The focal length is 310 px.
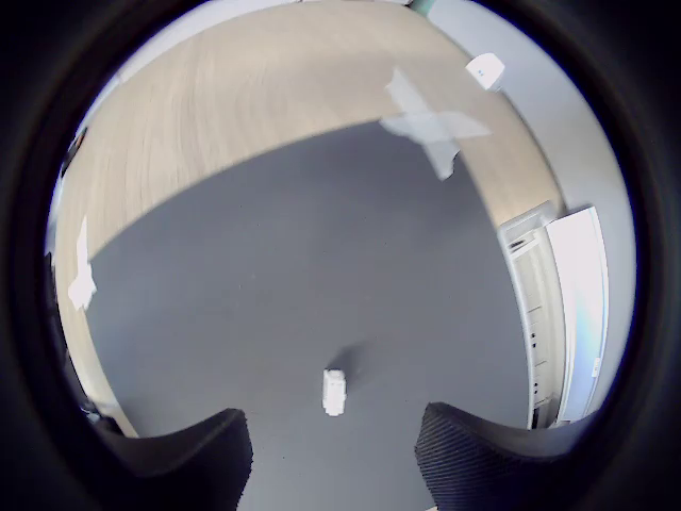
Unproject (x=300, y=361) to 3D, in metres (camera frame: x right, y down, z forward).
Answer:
(-0.027, 0.061, 0.179)

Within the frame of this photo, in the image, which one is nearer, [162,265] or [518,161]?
[162,265]

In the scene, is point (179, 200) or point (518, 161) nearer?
point (179, 200)

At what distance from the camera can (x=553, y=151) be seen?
20.7cm

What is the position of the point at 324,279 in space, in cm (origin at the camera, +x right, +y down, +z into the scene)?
(-1.2, 0.9, 18.7)

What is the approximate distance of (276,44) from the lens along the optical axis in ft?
0.679

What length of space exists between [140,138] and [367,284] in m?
0.248

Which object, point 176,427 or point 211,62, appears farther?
point 211,62

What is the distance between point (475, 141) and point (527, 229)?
91 mm

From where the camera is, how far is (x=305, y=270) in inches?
7.32

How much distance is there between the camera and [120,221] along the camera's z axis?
0.562 ft

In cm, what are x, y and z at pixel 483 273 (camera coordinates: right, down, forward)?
(10.3, 0.7, 20.0)

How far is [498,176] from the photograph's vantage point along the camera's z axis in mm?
214

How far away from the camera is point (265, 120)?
195mm

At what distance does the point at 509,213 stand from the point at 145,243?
0.955 feet

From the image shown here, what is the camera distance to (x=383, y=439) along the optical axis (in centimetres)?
17.8

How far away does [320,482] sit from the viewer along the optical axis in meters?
0.167

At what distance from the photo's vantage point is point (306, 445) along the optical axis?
172 mm

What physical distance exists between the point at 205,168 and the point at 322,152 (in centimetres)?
8.7

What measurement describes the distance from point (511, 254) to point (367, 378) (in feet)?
0.486

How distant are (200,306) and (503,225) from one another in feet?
0.764
